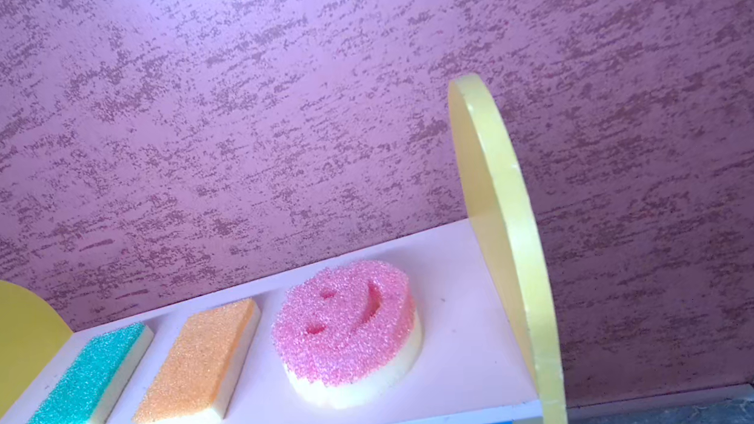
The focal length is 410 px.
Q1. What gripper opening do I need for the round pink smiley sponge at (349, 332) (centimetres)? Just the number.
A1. 9

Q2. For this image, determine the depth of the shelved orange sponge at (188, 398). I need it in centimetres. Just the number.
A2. 29

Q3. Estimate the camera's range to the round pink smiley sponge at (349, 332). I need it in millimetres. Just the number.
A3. 259

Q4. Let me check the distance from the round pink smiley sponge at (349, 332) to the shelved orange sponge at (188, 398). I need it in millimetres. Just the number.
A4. 129

